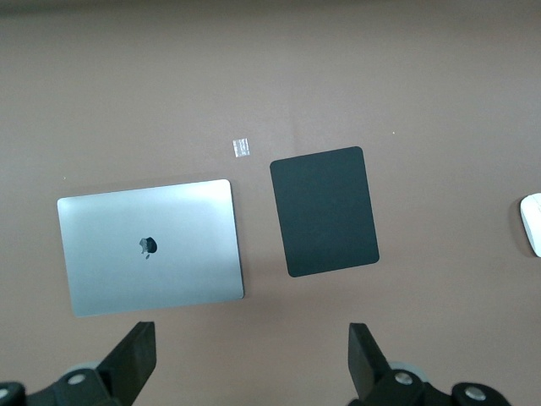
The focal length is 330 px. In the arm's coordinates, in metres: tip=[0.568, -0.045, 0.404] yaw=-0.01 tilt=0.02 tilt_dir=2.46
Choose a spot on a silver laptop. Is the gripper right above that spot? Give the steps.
Silver laptop: pixel (155, 247)
Where the gripper would land: (271, 224)
Error right in the image ~ -0.204 m
Error up in the image ~ -0.035 m
Image right, in the arm's axes = (cos(yaw), sin(yaw)) = (cos(-0.01), sin(-0.01)) = (1.000, -0.010)
Image up, in the arm's axes = (-sin(yaw), cos(yaw)) = (0.010, 1.000)
Move = error right * image right + error up * image up = -0.204 * (1.000, -0.010) + (-0.035) * (0.010, 1.000) = (-0.204, -0.033) m
Target = tip + move = (0.568, -0.045) + (-0.204, -0.033) = (0.364, -0.078) m
Length of the move = sqrt((-0.204)**2 + (-0.033)**2) = 0.207 m
Lined up (within 0.02 m)? 0.207 >= 0.02, so no
